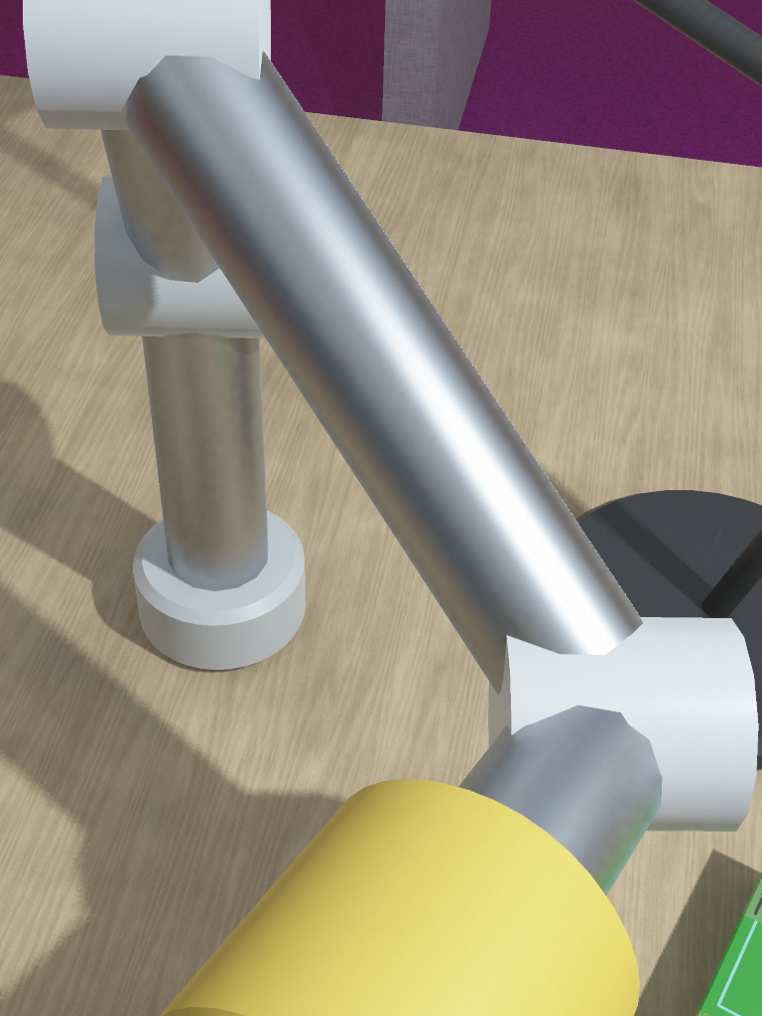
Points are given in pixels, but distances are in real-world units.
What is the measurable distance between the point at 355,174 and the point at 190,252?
43.4 centimetres

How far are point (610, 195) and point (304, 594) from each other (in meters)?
0.38

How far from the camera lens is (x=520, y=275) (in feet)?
2.52

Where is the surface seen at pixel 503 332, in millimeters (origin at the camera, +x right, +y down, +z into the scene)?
(64, -92, 732)

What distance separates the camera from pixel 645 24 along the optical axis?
9.536 feet

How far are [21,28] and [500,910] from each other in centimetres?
286.5

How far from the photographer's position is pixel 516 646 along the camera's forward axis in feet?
1.09

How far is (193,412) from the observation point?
48.6cm

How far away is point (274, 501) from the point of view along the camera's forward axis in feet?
2.09

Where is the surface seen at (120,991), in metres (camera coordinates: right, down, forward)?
(-0.087, 0.161, 0.467)

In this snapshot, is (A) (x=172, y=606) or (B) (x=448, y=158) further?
(B) (x=448, y=158)

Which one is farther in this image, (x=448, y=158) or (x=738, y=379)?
(x=448, y=158)

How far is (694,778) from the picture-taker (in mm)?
324

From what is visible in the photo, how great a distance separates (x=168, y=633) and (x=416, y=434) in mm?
247

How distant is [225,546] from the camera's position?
53.4 cm

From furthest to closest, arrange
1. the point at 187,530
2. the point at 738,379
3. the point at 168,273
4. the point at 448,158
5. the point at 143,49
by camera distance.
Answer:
the point at 448,158 → the point at 738,379 → the point at 187,530 → the point at 168,273 → the point at 143,49

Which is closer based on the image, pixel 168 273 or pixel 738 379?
pixel 168 273

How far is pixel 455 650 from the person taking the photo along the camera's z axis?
577mm

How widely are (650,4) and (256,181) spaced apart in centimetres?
17.4

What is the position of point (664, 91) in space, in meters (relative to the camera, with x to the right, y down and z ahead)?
(0.546, -0.803, 2.701)

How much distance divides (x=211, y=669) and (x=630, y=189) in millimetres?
433

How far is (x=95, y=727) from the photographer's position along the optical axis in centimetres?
54.4

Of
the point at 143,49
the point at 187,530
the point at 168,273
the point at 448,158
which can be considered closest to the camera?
the point at 143,49
